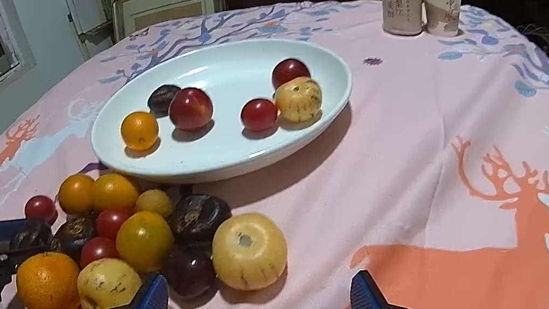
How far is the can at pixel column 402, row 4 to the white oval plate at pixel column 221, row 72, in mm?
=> approximately 294 mm
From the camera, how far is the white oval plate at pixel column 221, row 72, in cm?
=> approximately 39.3 cm
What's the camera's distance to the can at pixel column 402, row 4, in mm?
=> approximately 411 mm
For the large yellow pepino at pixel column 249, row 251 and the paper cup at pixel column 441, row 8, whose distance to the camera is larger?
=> the paper cup
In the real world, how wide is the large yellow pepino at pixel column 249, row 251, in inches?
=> approximately 1.6 in
